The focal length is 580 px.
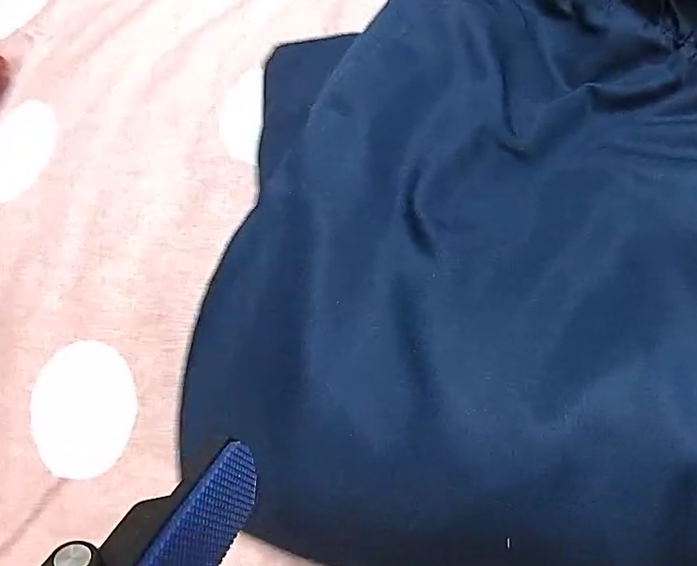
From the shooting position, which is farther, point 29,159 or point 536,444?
point 29,159

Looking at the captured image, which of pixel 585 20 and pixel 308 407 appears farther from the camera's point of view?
pixel 585 20

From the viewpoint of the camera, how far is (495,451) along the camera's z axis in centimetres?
13.8

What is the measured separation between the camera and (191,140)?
12.18 inches

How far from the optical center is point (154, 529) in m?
0.083

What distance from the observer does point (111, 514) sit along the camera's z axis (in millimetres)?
246

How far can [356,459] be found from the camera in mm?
147

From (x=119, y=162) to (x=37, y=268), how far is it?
3.09 inches

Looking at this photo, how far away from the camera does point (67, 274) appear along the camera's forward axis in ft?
0.978

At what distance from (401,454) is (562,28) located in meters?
0.166

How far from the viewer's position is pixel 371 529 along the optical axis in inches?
5.75

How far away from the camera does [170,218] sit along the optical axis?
11.57 inches

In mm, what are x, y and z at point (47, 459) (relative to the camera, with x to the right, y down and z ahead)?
(-162, 90, 263)

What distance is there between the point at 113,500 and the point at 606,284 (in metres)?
0.236

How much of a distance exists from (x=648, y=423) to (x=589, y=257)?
0.054m

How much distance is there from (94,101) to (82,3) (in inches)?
4.95

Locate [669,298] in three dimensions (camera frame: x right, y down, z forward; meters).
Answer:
(0.091, 0.005, 0.147)

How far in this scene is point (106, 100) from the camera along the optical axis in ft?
1.110

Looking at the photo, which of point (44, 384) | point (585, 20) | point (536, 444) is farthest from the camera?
point (44, 384)

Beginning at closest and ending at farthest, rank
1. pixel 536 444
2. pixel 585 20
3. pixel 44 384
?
1. pixel 536 444
2. pixel 585 20
3. pixel 44 384

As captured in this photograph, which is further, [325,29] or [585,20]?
[325,29]

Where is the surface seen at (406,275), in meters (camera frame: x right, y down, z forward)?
(0.017, -0.002, 0.166)

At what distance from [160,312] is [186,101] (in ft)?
0.417
